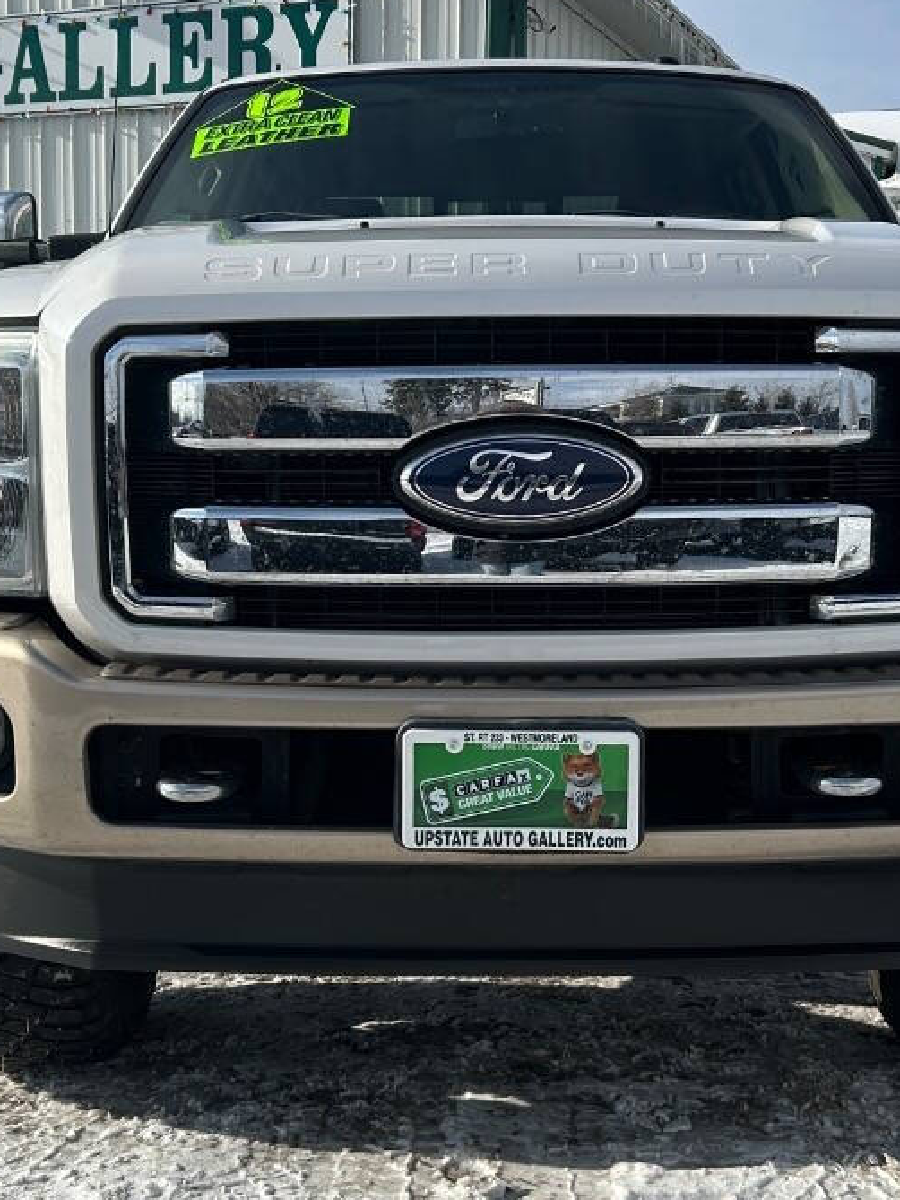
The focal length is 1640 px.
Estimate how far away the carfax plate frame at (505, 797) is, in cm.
235.0
